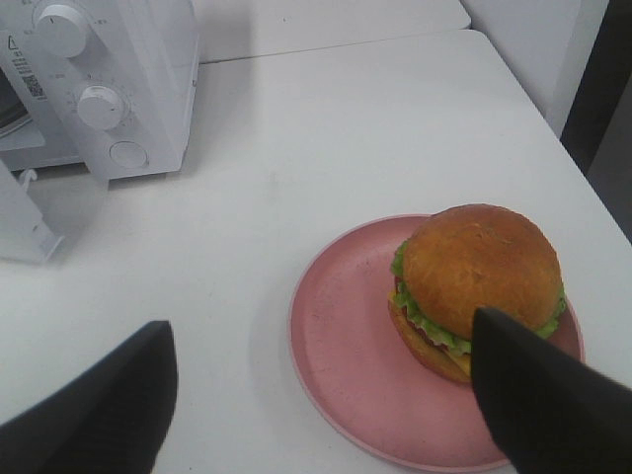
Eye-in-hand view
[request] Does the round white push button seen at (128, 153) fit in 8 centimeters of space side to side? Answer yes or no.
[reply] Yes
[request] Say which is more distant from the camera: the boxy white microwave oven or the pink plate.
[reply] The boxy white microwave oven
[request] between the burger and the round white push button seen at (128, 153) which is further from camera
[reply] The round white push button
